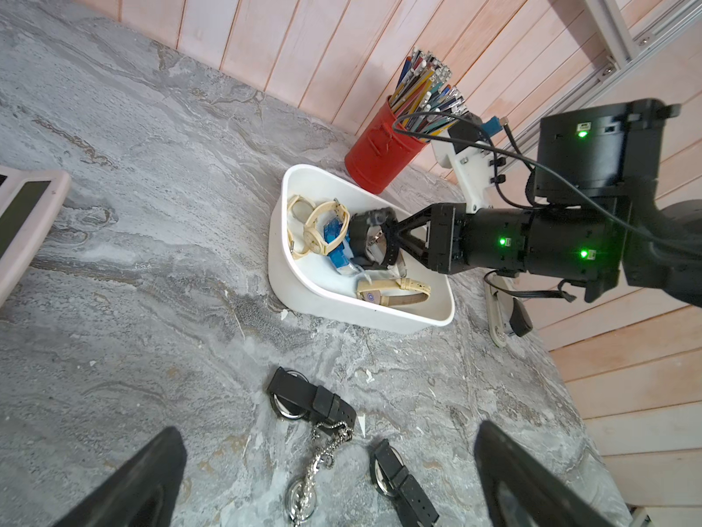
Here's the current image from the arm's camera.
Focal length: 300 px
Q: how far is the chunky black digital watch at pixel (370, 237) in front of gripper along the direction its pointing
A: 0.264m
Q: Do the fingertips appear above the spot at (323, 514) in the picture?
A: yes
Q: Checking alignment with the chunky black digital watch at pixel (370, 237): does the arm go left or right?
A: right
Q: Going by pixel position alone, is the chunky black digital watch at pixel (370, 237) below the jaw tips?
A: no
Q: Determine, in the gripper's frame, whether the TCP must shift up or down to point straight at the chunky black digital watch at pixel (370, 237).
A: down
